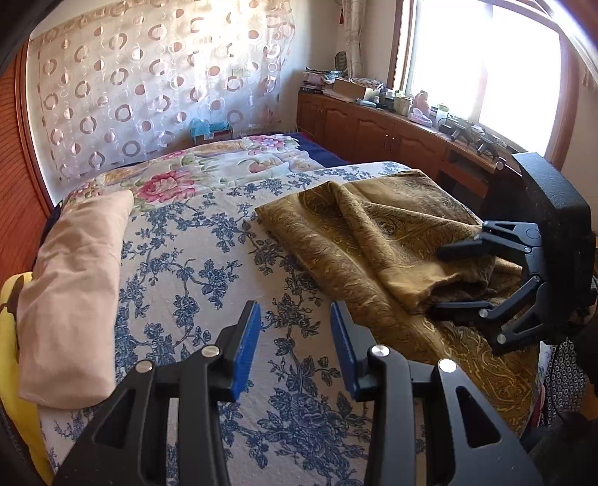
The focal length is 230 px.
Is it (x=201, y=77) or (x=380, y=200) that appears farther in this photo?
(x=201, y=77)

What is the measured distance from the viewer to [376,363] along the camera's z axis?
0.227 feet

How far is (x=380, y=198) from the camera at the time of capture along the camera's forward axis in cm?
28.5

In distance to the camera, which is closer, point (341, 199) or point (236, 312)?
point (236, 312)

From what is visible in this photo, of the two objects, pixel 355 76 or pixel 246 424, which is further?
pixel 355 76

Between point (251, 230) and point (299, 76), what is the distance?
7.092 feet

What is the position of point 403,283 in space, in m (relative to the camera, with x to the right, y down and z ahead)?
(0.084, 0.027, 0.167)

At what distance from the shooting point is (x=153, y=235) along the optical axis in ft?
0.775

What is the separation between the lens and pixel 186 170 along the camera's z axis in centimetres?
92.3

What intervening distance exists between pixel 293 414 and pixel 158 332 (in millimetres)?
125

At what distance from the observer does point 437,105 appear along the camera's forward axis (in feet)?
3.781

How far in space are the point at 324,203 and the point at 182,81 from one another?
1.818 metres

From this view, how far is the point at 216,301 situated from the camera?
18.5cm

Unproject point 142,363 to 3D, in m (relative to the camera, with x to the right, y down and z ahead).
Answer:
(-0.056, 0.042, 0.062)

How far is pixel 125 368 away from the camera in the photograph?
5.09 inches

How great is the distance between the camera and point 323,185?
262 mm

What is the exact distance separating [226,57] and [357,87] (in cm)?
105.0

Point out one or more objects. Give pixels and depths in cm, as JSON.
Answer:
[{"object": "blue-floral white bedspread", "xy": [209, 261], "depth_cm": 21.4}, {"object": "rumpled gold paisley cloth", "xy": [373, 239], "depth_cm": 20.9}]
